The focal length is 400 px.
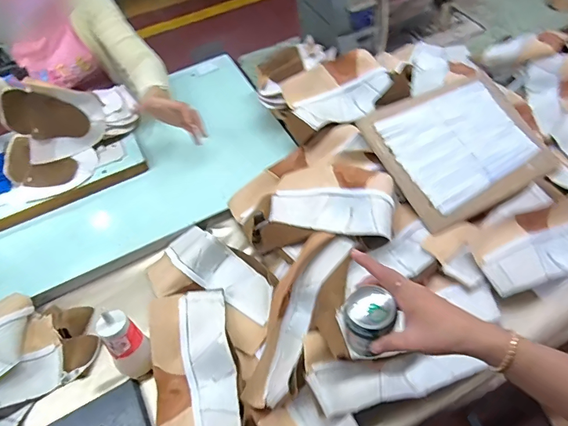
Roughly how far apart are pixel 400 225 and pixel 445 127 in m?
0.243

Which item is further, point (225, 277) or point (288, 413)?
point (225, 277)

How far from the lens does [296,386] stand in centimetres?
59.6

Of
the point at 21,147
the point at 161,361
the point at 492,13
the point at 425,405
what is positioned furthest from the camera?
the point at 492,13

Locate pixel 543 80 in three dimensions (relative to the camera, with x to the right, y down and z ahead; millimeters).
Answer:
(653, -334, 966)

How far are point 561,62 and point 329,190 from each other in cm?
69.4

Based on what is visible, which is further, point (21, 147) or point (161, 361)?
point (21, 147)

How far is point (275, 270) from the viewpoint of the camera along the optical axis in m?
0.775

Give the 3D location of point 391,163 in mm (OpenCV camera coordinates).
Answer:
(217, -99, 793)

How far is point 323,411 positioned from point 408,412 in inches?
5.54

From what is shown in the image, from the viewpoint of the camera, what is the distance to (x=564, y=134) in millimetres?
904

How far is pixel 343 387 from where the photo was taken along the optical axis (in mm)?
605

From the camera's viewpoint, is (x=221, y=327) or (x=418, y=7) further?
(x=418, y=7)

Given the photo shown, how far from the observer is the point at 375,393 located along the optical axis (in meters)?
0.599

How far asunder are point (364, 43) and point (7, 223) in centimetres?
95.3

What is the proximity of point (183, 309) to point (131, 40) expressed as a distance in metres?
0.740

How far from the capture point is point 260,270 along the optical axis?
77.6cm

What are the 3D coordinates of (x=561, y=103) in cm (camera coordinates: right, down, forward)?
(66.0, -26.2, 91.0)

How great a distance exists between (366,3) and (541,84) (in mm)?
485

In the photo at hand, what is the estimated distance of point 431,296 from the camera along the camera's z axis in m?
0.428

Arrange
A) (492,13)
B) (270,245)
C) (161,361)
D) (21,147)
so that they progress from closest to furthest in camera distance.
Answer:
1. (161,361)
2. (270,245)
3. (21,147)
4. (492,13)

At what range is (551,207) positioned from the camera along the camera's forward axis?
2.543ft

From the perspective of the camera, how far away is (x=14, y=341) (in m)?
0.727
